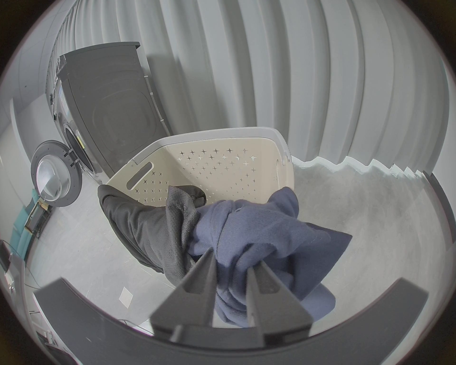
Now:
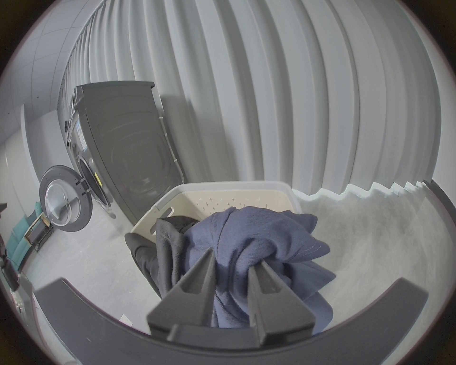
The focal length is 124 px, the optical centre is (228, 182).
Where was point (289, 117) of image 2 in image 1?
[286, 75]
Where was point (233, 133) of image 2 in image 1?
[224, 90]
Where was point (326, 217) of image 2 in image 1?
[320, 185]
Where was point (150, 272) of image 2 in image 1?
[115, 223]
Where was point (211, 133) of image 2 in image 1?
[200, 90]
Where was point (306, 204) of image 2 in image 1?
[300, 170]
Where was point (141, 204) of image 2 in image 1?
hidden
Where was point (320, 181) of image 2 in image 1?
[316, 148]
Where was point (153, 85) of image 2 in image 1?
[138, 45]
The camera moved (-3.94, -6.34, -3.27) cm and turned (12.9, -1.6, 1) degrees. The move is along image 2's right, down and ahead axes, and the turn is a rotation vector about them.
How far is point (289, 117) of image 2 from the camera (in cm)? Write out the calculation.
Match in image 1: (286, 75)
Lens distortion: too large to triangulate
Estimated depth: about 56.1 cm
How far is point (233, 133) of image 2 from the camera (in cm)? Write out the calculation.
Match in image 1: (224, 90)
Lens distortion: too large to triangulate
Estimated depth: about 69.9 cm
